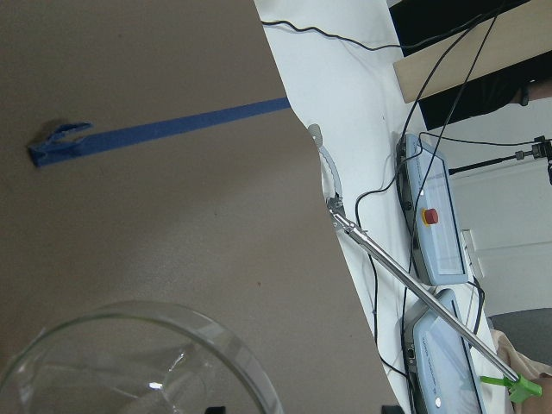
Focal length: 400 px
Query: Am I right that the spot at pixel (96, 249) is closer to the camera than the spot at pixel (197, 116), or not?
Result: yes
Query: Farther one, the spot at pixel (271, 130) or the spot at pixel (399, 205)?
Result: the spot at pixel (399, 205)
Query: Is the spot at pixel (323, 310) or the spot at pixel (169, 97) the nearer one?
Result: the spot at pixel (169, 97)
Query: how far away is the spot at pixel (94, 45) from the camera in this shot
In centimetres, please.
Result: 22.3 cm
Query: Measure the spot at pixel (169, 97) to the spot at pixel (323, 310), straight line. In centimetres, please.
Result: 20.4 cm
